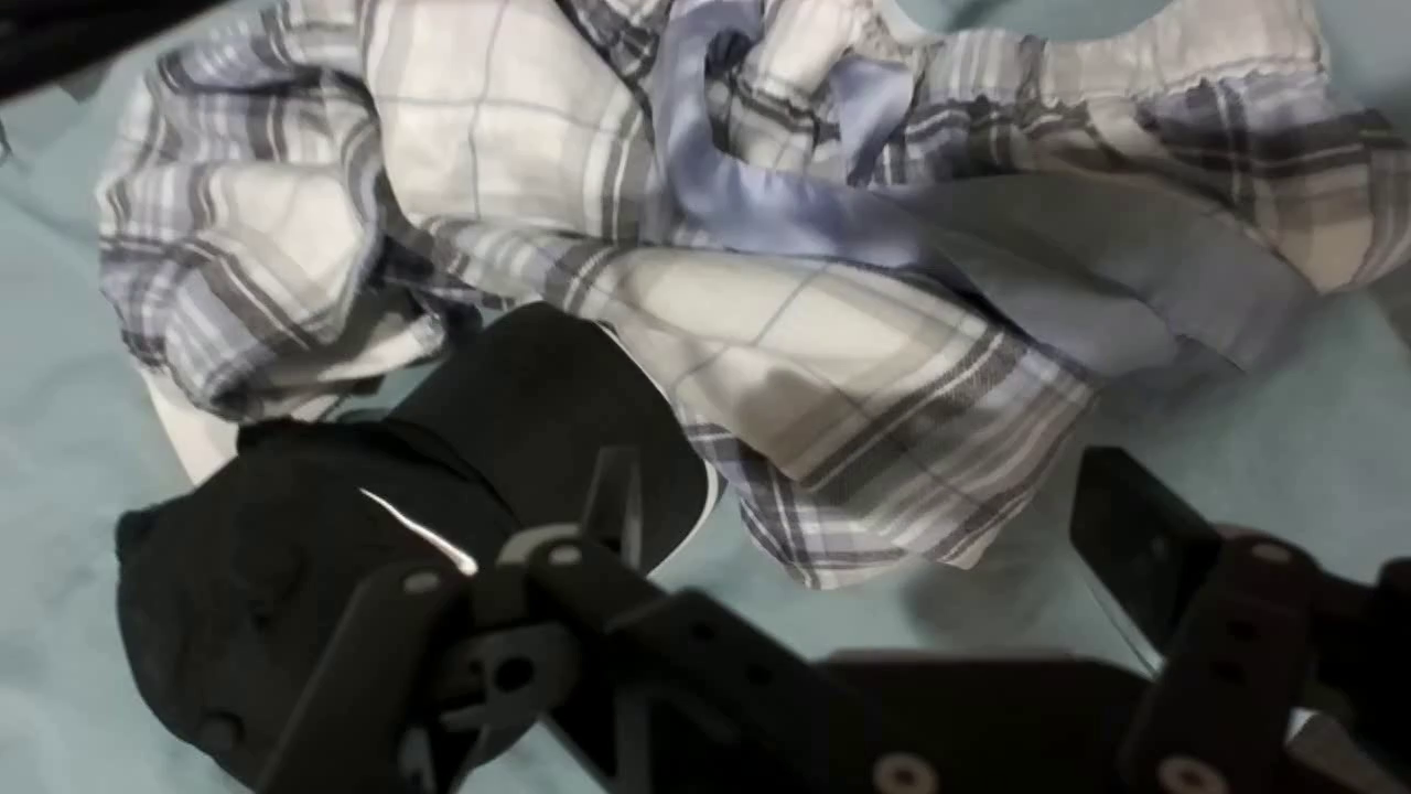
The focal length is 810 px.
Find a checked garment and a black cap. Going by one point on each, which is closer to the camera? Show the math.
Checked garment: pixel (738, 277), depth: about 24.9 cm
Black cap: pixel (252, 573), depth: about 30.7 cm
Depths: 24.9 < 30.7
Closer to the camera: checked garment
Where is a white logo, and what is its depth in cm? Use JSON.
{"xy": [424, 530], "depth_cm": 29.8}
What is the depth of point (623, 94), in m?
0.266
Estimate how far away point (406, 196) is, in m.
0.269
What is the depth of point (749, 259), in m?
0.257
